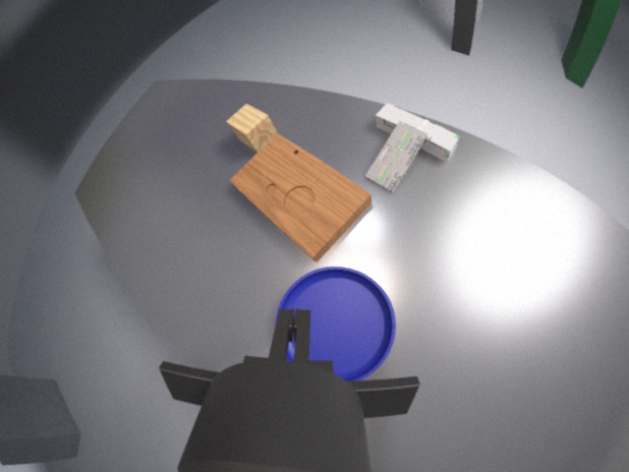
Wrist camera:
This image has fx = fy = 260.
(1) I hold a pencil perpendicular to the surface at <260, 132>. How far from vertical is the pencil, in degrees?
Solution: 90
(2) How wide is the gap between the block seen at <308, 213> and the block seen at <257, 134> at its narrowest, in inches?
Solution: 0.5
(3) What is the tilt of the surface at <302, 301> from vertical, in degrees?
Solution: 89
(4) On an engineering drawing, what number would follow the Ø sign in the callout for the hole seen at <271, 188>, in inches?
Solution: 0.6
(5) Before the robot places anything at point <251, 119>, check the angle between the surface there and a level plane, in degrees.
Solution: 0
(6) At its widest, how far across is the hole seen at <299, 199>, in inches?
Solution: 1.7
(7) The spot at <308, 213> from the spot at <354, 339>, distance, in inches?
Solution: 6.4
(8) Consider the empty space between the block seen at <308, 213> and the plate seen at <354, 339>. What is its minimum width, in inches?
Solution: 0.5
